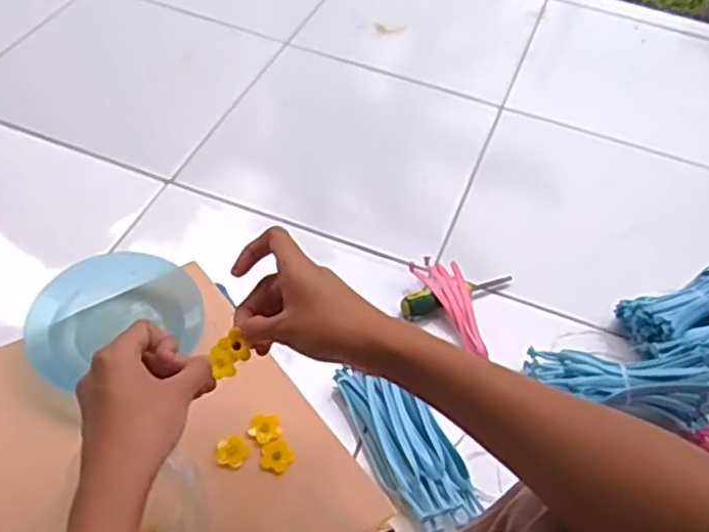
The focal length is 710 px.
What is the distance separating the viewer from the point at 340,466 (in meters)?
0.508

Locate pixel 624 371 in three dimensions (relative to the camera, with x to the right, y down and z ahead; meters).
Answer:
(0.299, 0.117, 0.784)

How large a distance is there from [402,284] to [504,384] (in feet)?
1.879

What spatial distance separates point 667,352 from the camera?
0.823 meters

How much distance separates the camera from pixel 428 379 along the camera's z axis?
1.245ft

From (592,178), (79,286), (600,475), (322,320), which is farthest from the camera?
(592,178)

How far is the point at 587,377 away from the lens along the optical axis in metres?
0.781

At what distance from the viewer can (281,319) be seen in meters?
0.430

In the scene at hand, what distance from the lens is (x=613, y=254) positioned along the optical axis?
1.144 meters

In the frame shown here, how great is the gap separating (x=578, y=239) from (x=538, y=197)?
0.095 m

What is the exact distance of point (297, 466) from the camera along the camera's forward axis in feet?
1.651

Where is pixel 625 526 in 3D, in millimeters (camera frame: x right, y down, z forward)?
(119, 114, 311)

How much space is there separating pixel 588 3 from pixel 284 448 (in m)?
1.172

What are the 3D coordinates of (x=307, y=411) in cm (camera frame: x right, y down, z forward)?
(-3.6, 11.0, 53.4)

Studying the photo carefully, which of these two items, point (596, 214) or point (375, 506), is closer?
point (375, 506)

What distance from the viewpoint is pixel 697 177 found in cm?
104.1

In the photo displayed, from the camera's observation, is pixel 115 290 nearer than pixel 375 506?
No

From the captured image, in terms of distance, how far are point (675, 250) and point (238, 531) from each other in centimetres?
84.9

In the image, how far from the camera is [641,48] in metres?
1.309

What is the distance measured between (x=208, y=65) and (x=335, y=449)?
0.844m

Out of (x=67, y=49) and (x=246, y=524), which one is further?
(x=67, y=49)

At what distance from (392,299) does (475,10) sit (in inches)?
27.20

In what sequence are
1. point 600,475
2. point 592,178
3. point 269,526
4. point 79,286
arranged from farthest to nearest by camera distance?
point 592,178
point 79,286
point 269,526
point 600,475
